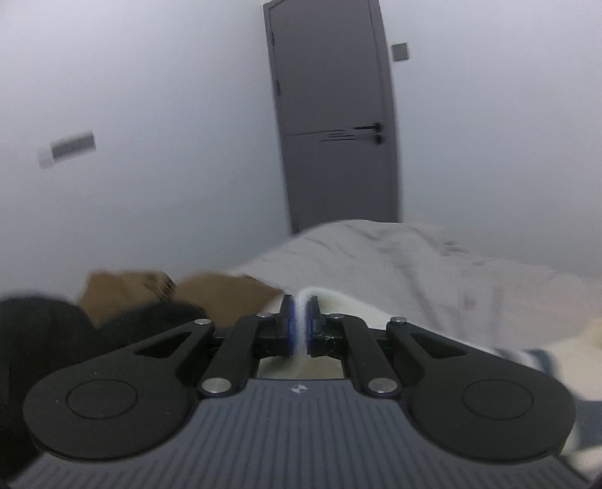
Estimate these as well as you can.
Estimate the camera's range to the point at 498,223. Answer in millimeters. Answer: 1017 millimeters
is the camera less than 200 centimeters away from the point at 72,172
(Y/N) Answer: Y
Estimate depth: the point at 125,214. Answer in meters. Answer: 1.381 meters
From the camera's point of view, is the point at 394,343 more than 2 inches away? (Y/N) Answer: Y
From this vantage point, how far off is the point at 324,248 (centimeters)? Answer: 89.0 centimeters
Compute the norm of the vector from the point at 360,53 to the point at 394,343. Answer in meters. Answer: 1.570 meters
